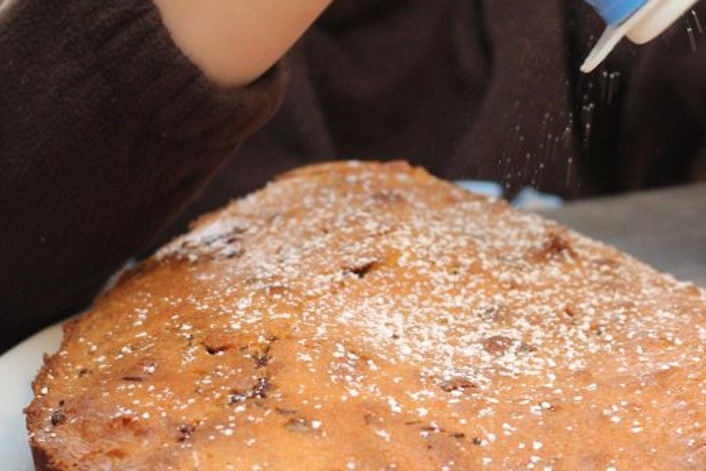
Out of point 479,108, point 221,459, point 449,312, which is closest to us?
point 221,459

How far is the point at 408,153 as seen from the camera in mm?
1052

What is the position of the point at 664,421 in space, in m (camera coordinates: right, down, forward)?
(0.11, 0.07, 0.55)

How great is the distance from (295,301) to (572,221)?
34 centimetres

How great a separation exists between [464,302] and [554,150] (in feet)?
0.39

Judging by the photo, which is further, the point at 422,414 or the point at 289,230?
the point at 289,230

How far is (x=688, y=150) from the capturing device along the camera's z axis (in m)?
1.19

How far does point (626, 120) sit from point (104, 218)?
1.78 ft

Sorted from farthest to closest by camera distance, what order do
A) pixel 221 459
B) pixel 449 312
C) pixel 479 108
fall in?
1. pixel 479 108
2. pixel 449 312
3. pixel 221 459

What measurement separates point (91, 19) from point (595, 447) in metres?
0.32

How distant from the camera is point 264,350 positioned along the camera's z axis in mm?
594

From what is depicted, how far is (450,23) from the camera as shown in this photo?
1.11 m

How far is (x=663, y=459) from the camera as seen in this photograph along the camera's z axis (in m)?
0.53

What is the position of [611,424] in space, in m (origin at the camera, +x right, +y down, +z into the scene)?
(0.09, 0.07, 0.55)

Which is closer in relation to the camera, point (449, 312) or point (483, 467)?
point (483, 467)

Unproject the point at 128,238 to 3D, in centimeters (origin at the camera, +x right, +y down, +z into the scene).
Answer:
(-11, 0, 78)

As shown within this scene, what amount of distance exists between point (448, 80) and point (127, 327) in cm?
47

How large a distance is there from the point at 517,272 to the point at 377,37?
0.46 m

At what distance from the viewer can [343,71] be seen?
3.59ft

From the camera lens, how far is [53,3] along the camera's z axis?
725 millimetres

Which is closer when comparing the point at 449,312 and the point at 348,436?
the point at 348,436

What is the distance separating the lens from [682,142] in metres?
1.19

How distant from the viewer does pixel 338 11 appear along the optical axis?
3.59 ft
